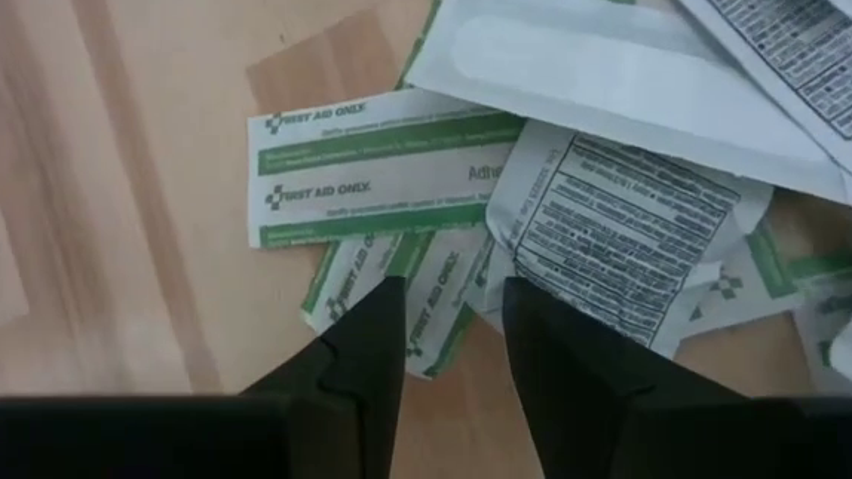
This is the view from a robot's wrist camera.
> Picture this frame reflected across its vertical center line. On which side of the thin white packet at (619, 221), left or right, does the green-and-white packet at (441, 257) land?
right
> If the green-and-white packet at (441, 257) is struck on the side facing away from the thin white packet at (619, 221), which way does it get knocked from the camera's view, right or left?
right
